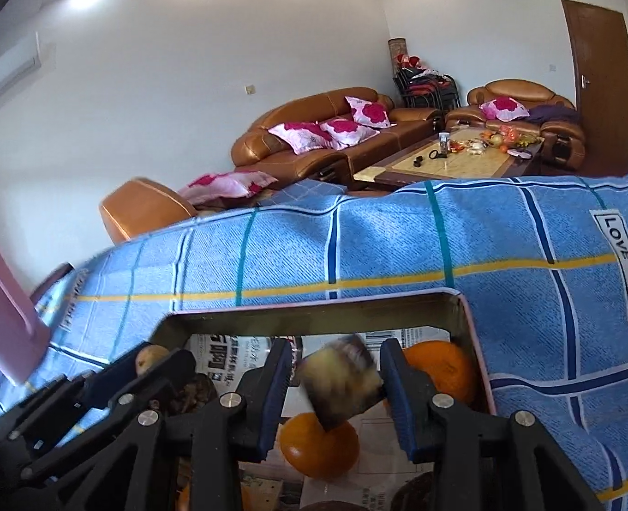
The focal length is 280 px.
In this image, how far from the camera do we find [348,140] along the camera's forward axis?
2.139m

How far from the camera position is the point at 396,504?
7.4 centimetres

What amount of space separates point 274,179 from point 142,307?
1485mm

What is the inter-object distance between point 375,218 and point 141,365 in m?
0.178

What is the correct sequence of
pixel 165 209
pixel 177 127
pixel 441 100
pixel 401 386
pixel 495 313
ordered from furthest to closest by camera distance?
pixel 441 100 → pixel 177 127 → pixel 165 209 → pixel 495 313 → pixel 401 386

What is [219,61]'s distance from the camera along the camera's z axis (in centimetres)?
197.9

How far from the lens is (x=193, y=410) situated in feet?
0.464

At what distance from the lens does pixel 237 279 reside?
22.2cm

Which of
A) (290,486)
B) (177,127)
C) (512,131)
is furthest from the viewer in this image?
(177,127)

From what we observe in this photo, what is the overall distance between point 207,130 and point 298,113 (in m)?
0.827

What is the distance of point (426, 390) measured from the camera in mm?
77

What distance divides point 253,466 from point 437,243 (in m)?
0.178

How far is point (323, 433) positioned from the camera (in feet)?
0.345

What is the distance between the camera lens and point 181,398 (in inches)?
5.70

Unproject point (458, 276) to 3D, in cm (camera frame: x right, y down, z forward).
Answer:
(9.1, 1.2, 16.2)

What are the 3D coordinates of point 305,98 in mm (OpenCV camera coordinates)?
(-106, -1520, 2443)

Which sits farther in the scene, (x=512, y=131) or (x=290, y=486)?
(x=512, y=131)

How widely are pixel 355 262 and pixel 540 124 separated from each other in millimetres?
3051

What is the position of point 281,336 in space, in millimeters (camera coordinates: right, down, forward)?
(-22, 54, 183)

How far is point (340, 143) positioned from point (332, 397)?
7.398ft

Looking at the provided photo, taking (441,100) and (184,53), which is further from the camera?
(441,100)

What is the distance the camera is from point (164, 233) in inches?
11.24

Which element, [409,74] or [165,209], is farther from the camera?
[409,74]
